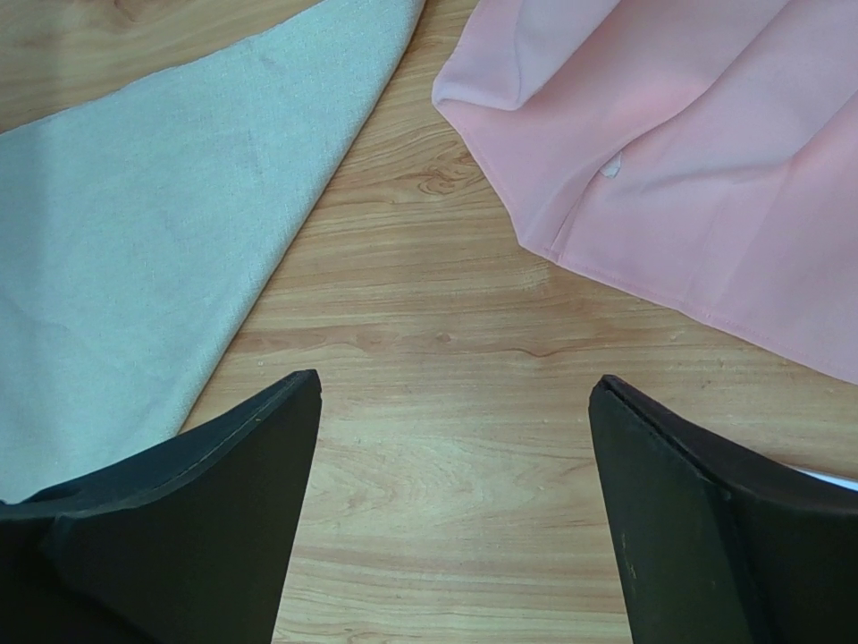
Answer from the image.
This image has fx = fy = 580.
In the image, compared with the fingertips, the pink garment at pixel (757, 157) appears higher.
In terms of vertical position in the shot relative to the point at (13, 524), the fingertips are further up.
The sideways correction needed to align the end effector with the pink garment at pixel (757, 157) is 14.9 cm right.
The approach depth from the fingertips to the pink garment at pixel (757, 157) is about 15.9 cm.
